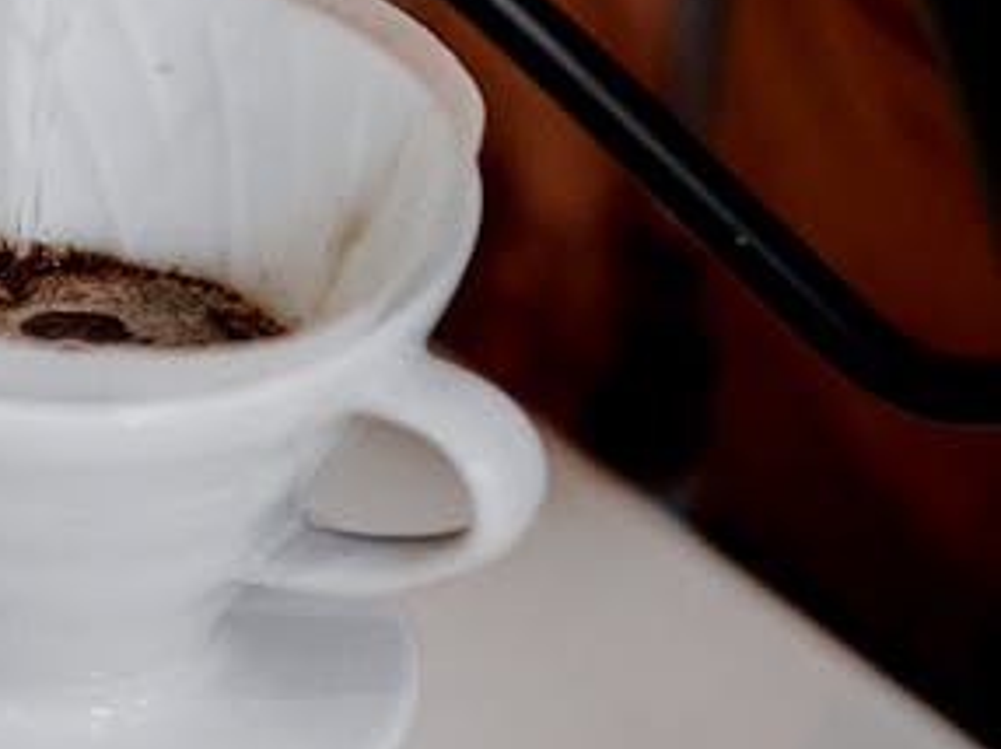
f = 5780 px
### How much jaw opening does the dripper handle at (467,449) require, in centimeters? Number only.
3.6

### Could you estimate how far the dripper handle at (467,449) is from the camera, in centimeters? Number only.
77.3

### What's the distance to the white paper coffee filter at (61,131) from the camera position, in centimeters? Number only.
81.3

